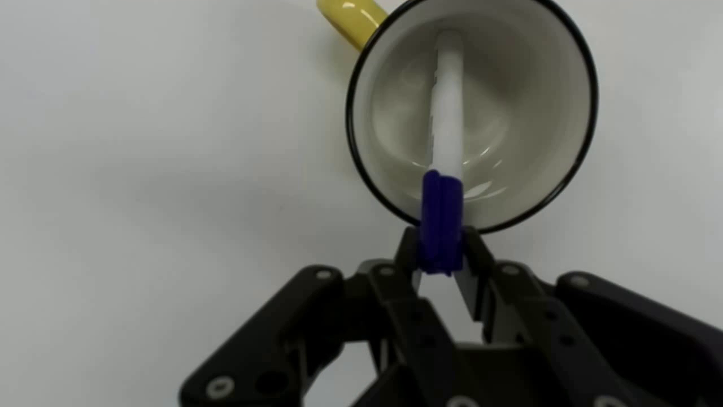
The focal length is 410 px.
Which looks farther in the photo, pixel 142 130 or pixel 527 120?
pixel 142 130

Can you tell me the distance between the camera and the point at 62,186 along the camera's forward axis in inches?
10.45

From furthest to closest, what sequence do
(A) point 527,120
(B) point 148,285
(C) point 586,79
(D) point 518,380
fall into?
(B) point 148,285 > (A) point 527,120 > (C) point 586,79 > (D) point 518,380

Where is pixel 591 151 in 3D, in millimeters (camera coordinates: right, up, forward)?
(136, 32, 247)

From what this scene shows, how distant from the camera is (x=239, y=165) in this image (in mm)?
257

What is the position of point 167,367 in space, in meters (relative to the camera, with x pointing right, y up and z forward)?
(-0.142, -0.118, 0.302)

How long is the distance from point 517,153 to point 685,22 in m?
0.127

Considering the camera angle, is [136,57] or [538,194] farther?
[136,57]

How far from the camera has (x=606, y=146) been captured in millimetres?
246

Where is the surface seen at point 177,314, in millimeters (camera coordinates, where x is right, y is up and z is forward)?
(-129, -76, 289)

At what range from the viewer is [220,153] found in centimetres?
25.5

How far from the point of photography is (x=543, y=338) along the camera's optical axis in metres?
0.090

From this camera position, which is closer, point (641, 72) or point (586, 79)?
point (586, 79)

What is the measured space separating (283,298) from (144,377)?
0.848 feet

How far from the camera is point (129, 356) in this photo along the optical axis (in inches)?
11.82

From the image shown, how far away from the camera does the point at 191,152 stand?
25.6cm

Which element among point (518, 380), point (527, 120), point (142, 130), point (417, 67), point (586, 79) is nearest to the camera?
point (518, 380)

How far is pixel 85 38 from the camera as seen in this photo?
9.39 inches

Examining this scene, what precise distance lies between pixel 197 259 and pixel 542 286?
0.733 feet

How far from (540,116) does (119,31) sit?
23.3 centimetres

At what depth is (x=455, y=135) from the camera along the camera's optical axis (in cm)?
17.4

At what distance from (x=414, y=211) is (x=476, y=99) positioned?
86 mm

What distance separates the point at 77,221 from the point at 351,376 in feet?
0.687
